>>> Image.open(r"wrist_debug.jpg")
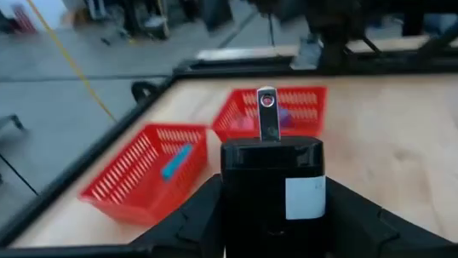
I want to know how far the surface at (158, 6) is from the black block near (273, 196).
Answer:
4.89 m or so.
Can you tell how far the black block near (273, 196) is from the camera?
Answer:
I'd say 0.08 m.
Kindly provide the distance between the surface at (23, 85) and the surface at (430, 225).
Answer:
Close to 4.64 m.
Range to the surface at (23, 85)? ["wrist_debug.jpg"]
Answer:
Close to 3.79 m.
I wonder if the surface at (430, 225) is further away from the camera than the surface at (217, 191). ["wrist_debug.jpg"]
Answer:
yes
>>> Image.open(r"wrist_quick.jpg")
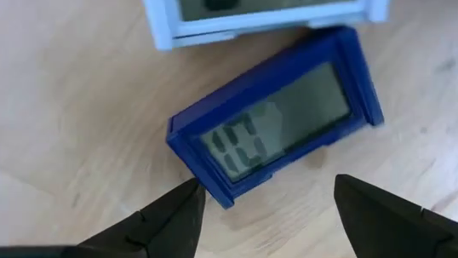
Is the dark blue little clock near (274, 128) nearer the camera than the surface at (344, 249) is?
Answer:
yes
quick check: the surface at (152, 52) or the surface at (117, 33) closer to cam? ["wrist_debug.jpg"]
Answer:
The surface at (152, 52) sits closer.
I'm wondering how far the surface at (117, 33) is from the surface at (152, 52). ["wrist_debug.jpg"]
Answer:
They're about 1.60 m apart.
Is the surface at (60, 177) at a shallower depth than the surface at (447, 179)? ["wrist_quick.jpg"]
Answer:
yes
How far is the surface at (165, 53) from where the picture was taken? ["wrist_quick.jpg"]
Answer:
About 0.09 m from the camera.
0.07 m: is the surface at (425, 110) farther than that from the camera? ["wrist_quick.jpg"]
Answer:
yes
